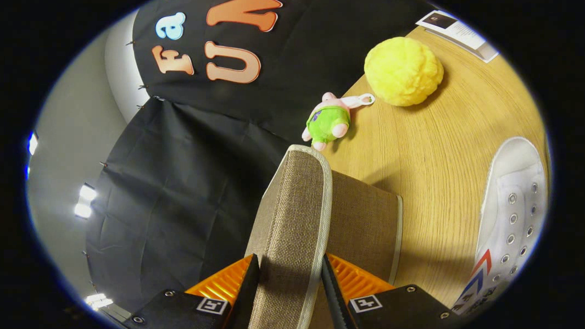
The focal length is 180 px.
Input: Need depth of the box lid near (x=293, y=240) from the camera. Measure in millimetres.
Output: 121 mm.
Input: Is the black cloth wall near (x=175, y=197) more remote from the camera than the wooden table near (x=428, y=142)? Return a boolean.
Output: true
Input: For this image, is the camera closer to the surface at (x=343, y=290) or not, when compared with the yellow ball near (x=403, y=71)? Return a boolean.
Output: true
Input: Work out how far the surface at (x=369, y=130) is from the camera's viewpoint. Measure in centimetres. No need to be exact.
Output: Roughly 39 cm from the viewpoint.
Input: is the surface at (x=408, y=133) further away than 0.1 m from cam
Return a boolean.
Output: true
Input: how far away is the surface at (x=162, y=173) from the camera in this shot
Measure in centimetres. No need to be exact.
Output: That's 88 cm.
